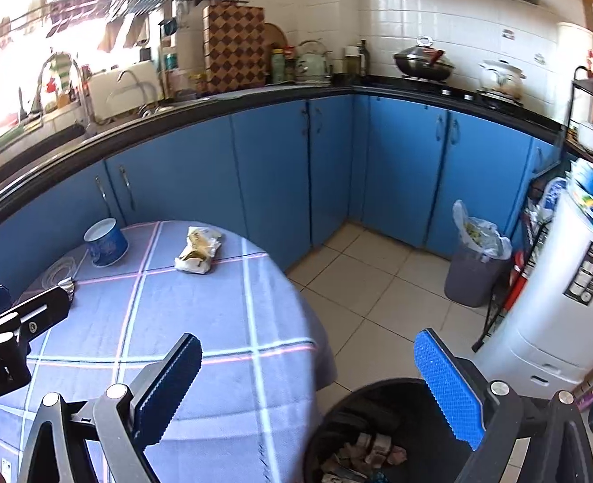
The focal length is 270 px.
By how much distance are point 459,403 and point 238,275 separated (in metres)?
0.324

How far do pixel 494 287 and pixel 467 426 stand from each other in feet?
3.879

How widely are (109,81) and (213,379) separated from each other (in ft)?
3.447

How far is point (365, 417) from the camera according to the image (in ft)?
1.191

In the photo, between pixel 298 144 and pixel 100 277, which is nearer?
pixel 100 277

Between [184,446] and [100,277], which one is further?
[100,277]

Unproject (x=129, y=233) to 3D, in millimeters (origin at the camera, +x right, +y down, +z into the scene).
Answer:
(-331, -19, 465)

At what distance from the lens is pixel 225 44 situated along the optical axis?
916 millimetres

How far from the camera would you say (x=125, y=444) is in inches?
1.63

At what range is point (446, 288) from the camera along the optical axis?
107.6cm

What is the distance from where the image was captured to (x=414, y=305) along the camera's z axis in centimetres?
105.0

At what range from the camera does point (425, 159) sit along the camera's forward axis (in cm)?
106.6

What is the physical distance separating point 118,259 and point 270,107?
652 mm

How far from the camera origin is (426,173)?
42.98 inches

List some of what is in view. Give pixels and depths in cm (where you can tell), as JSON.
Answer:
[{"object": "white appliance", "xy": [573, 293]}, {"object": "black bin", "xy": [425, 435], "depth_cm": 31.8}, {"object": "grey lined waste bin", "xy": [476, 262], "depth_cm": 87.9}]

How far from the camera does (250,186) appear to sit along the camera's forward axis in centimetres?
87.2

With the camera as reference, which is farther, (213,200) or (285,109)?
(285,109)

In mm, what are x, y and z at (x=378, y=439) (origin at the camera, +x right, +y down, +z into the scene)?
(143, 352, 375)
